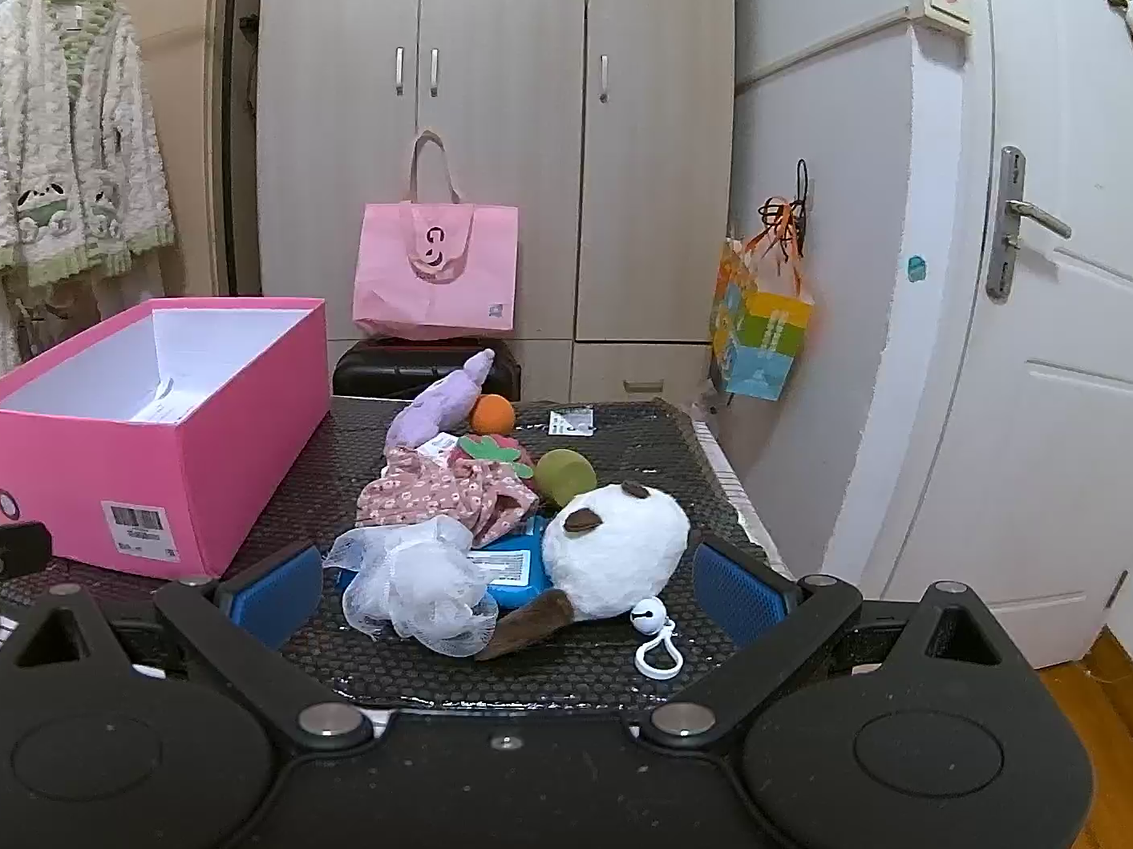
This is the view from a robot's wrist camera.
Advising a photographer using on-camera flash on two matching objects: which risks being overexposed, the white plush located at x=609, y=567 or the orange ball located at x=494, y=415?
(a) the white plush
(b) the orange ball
(a) the white plush
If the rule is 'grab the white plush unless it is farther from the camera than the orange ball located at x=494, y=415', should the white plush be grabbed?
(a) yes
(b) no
(a) yes
